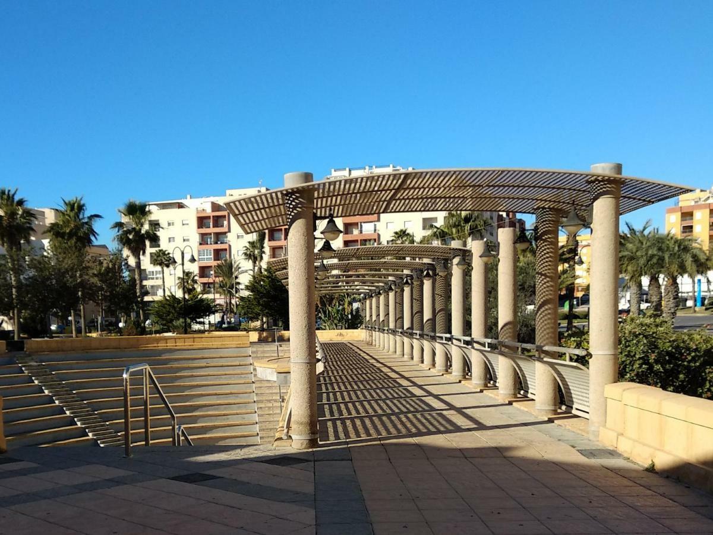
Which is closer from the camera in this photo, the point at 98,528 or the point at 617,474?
the point at 98,528

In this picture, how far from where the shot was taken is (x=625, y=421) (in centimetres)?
716

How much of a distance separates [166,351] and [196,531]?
19.4 meters

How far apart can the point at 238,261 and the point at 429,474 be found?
7396 cm

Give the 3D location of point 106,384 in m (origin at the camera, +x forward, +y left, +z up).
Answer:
(19.62, 8.27, -3.86)

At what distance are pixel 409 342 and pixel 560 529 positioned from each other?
63.0 feet

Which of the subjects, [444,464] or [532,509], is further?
[444,464]

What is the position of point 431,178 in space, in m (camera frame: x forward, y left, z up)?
(8.62, -1.08, 1.29)

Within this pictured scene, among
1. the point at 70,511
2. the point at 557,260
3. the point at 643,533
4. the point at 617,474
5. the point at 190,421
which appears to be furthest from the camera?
the point at 190,421

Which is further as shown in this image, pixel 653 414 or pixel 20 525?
pixel 653 414

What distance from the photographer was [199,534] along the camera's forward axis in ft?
15.2

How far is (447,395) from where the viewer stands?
41.8 feet

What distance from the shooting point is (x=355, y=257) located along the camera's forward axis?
682 inches

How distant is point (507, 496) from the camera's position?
5.63m

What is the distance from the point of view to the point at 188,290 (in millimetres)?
70625

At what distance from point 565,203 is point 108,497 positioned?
27.2 feet

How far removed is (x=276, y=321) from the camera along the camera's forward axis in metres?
53.0

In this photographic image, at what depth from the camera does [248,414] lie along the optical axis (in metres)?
19.0

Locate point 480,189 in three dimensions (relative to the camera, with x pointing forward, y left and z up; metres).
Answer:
(9.73, -2.03, 1.27)

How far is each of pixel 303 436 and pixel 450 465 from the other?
2023 mm

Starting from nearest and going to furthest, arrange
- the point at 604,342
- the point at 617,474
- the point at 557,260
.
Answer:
the point at 617,474 < the point at 604,342 < the point at 557,260

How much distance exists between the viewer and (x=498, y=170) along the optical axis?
27.1ft

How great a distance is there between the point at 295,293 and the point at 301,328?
472 millimetres
